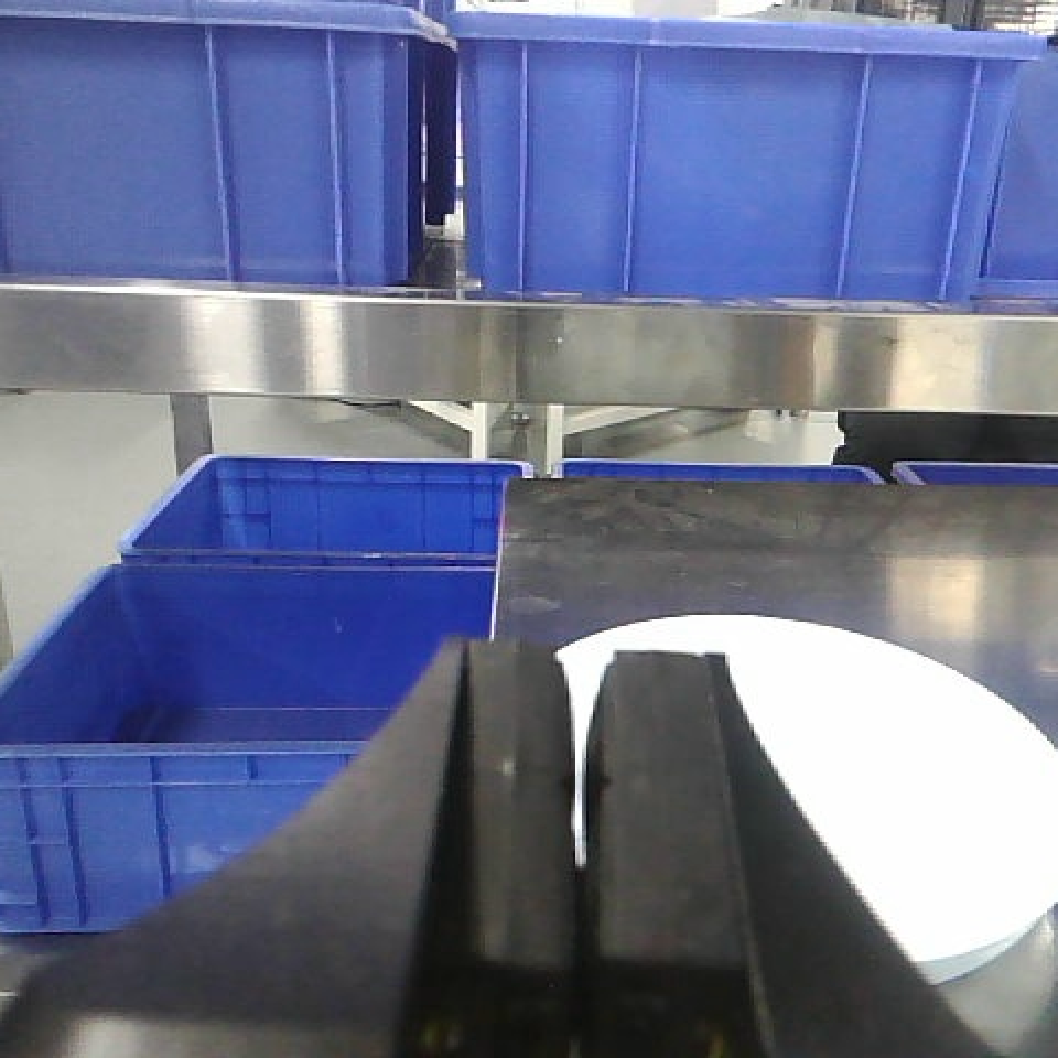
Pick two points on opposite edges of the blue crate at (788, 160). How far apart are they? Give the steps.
Real size ~ 31.2 cm
Edges: (466, 151), (995, 167)
Size in pixels = sqrt((995 - 466)**2 + (167 - 151)**2) = 529 px
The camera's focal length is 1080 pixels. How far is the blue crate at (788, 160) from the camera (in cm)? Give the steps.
Distance = focal length * real size / size in pixels = 1080 * 31.2 / 529 = 63.7 cm
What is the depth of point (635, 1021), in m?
0.07
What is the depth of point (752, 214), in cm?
65.3
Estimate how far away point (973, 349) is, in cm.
64.3
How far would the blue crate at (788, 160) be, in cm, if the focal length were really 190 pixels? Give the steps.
Distance = focal length * real size / size in pixels = 190 * 31.2 / 529 = 11.2 cm
